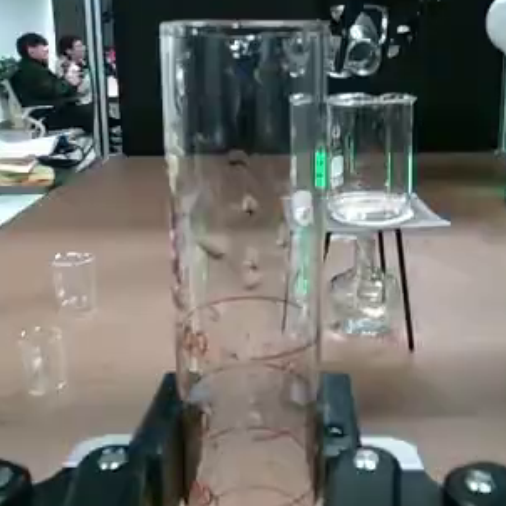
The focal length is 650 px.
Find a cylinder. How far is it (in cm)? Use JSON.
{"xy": [243, 81], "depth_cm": 10.9}
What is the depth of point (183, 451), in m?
0.131
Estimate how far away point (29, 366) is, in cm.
57.5
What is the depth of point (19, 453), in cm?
48.6
